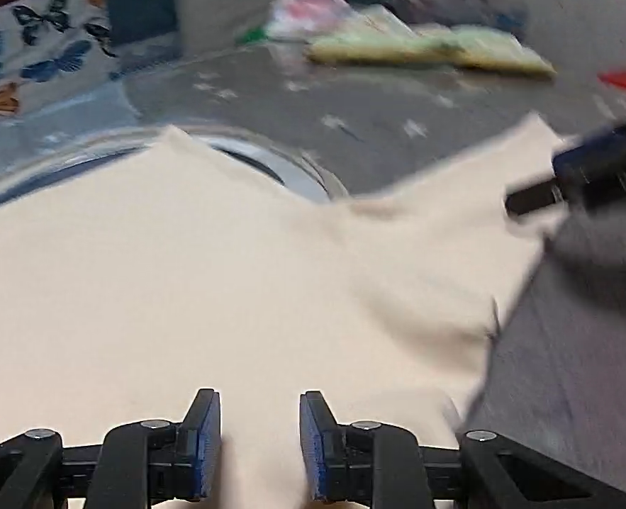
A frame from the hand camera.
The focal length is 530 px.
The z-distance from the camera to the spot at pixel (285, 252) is 0.278 m.
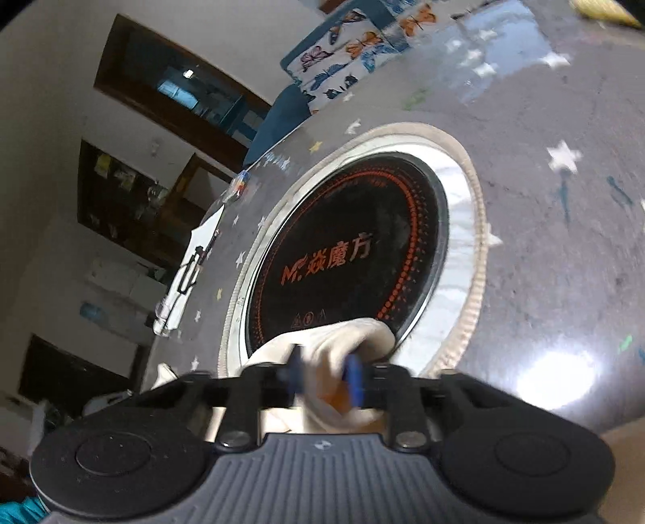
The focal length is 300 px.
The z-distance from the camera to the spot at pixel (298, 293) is 0.272 m.
